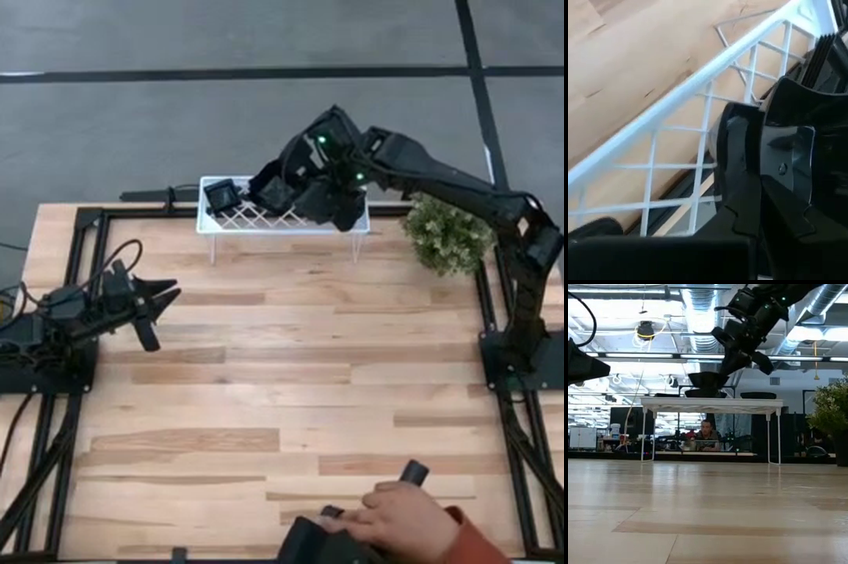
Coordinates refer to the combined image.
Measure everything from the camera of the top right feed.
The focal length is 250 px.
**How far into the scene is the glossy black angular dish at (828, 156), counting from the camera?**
About 14.6 centimeters from the camera.

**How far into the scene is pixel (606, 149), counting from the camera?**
About 14.4 centimeters from the camera.

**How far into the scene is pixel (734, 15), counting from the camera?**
About 35.2 centimeters from the camera.

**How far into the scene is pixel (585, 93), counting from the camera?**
About 26.9 centimeters from the camera.

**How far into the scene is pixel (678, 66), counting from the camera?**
About 31.8 centimeters from the camera.

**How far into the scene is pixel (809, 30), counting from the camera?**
About 22.4 centimeters from the camera.

